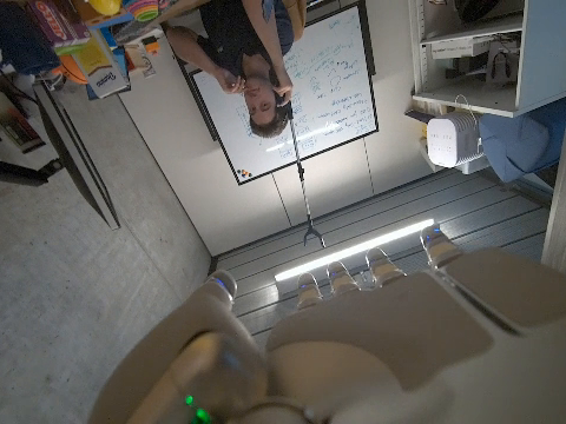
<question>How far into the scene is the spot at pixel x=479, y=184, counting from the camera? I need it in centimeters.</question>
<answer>roughly 210.0 cm</answer>
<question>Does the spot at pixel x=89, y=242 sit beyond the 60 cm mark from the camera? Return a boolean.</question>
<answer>true</answer>
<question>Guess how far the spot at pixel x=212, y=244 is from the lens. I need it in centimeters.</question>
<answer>roughly 263.8 cm</answer>
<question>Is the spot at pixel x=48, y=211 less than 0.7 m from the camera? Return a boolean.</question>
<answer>false</answer>
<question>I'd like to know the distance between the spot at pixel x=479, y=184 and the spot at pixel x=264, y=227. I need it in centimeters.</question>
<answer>roughly 190.4 cm</answer>
